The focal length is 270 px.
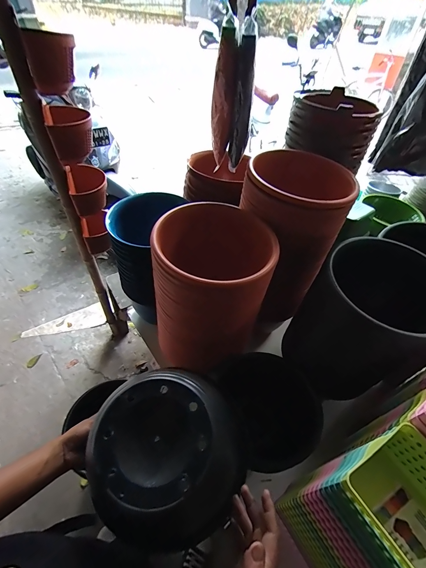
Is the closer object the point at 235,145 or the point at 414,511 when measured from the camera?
the point at 414,511

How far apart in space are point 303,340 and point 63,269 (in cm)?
174.3

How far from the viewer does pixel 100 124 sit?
1665 mm

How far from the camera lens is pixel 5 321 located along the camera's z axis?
1.55 m

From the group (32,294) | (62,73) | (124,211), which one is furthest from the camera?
(32,294)

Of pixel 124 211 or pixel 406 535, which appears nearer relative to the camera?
pixel 406 535

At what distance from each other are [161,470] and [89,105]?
1826mm

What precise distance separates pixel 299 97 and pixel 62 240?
188.5 cm

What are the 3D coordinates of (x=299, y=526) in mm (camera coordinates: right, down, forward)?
(195, 550, 584)

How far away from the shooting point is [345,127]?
0.80 metres

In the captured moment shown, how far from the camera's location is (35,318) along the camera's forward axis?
1594mm

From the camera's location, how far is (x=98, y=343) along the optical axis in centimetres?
153.7

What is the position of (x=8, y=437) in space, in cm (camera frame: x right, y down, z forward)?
(-94.2, 70.6, 119.5)

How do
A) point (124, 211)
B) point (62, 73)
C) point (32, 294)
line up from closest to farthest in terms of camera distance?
point (62, 73) → point (124, 211) → point (32, 294)

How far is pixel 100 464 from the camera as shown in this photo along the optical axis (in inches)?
13.09

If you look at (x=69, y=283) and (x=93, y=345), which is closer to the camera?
(x=93, y=345)

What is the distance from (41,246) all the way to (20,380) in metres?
1.08

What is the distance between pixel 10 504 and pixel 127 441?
9.63 inches

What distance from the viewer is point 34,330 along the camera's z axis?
1534mm

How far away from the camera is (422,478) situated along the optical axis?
17.64 inches

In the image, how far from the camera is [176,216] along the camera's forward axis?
67.6 cm

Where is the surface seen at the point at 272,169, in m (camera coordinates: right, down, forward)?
(0.168, -0.323, 0.779)

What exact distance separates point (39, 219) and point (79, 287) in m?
0.81
